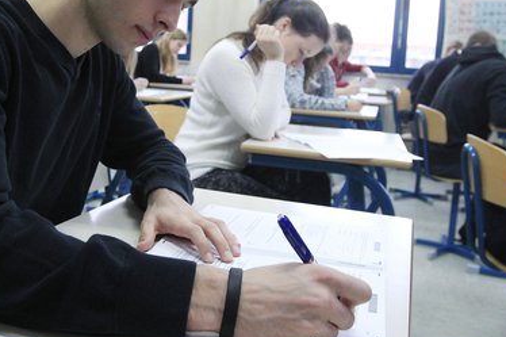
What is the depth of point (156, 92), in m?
4.207
